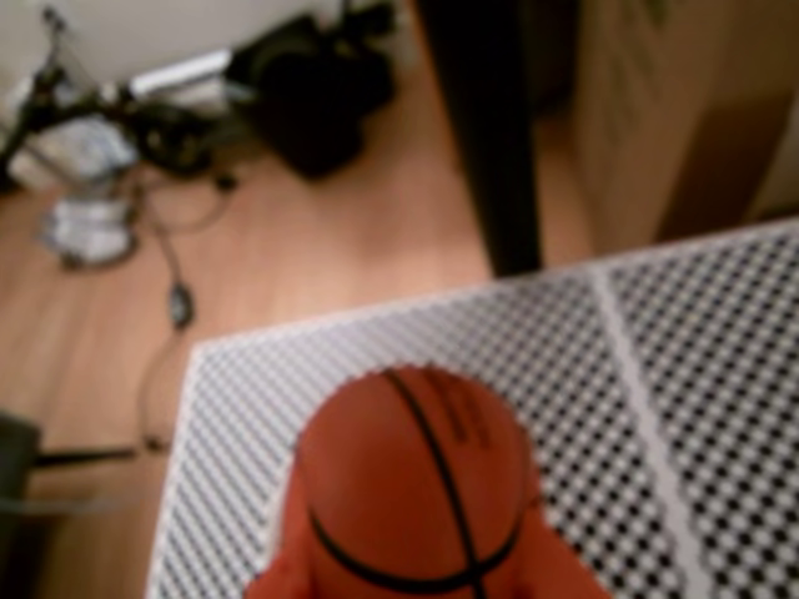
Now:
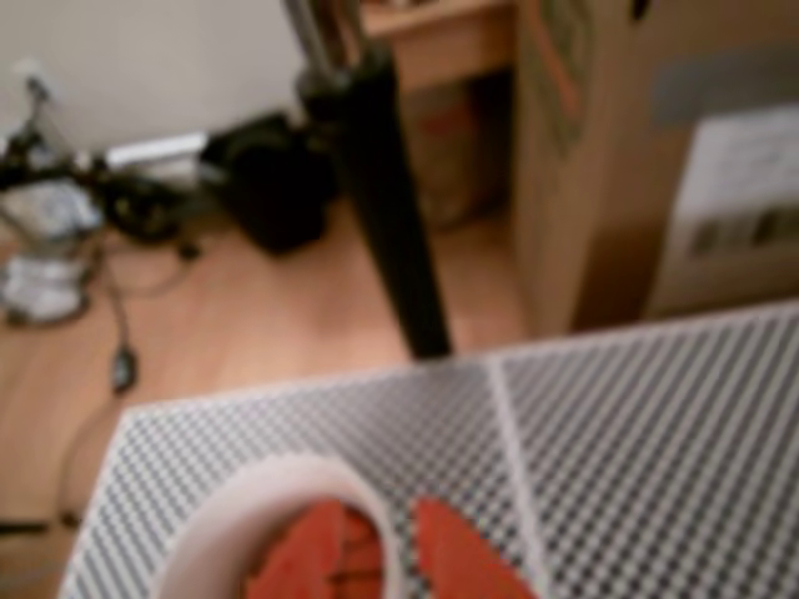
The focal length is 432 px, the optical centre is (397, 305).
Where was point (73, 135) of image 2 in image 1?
[95, 66]
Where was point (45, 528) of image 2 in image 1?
[132, 454]
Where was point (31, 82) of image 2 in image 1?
[47, 12]
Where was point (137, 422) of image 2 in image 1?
[209, 357]
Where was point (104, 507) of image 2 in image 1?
[187, 441]
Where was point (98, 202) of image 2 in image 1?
[129, 137]
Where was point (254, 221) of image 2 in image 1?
[288, 143]
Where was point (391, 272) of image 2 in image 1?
[481, 169]
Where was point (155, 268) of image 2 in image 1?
[195, 202]
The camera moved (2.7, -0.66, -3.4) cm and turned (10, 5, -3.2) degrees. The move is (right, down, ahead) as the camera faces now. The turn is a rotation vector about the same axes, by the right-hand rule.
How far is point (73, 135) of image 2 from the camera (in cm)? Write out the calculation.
Match in image 1: (95, 66)
Lens distortion: small
Corrected for the turn = (95, 66) rotated by (-10, -5, 3.2) degrees = (75, 129)
Shift in y = 129 - 135 = -6 px, too small to triangulate
Depth: about 109.4 cm
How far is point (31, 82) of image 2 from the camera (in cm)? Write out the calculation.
Match in image 1: (47, 12)
Lens distortion: too large to triangulate
Depth: about 98.8 cm
